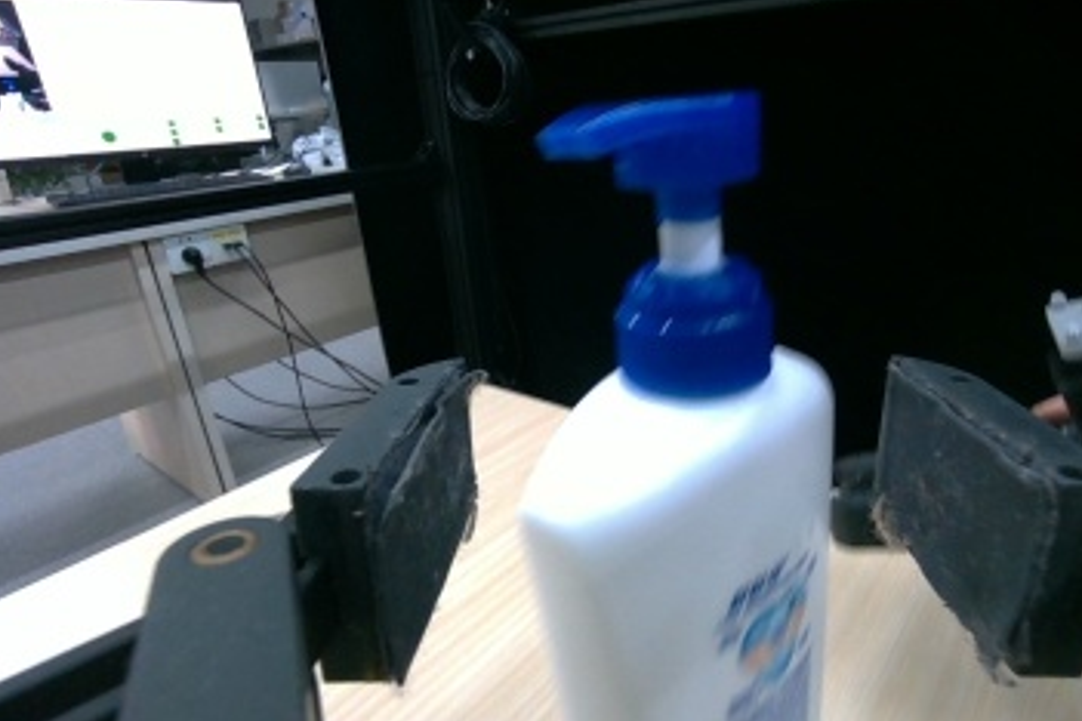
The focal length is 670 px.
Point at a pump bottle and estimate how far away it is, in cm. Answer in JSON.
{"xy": [682, 494], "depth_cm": 13.8}
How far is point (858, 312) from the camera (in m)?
1.066
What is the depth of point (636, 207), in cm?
126.1
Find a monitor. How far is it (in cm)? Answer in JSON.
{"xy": [118, 66], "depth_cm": 152.4}
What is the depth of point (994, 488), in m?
0.076
